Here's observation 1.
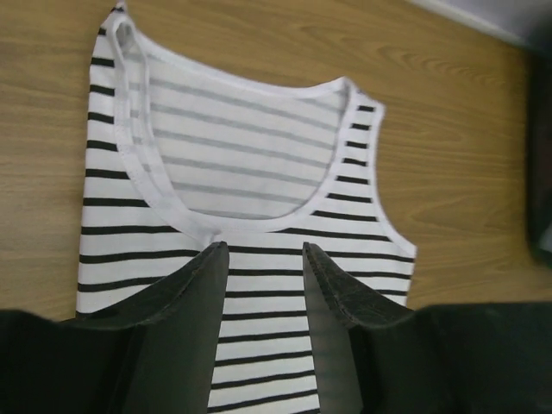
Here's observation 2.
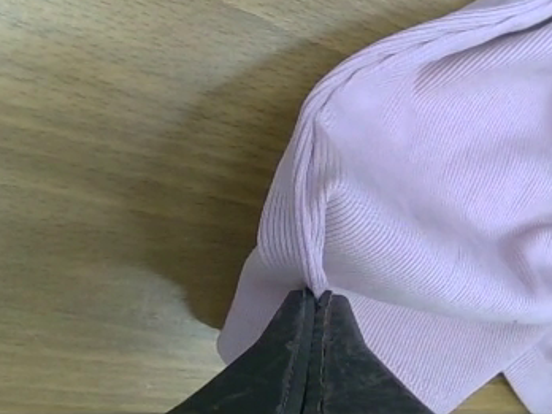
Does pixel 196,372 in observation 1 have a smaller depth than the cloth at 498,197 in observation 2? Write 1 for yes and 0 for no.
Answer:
1
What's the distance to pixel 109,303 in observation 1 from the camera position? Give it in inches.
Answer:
9.1 inches.
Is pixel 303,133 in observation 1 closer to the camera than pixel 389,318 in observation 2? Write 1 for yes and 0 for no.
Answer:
0
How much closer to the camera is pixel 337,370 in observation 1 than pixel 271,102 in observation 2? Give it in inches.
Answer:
5.5 inches.
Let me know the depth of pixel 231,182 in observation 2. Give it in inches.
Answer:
8.0 inches.
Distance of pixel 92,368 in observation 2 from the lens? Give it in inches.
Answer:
7.8 inches.
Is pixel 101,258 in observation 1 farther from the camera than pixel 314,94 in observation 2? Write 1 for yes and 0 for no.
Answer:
1
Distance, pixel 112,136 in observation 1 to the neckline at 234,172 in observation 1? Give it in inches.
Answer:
3.6 inches.
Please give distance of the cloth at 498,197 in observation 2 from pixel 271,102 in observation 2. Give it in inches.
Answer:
3.6 inches.
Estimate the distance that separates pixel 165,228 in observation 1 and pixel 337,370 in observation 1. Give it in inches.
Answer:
8.2 inches.
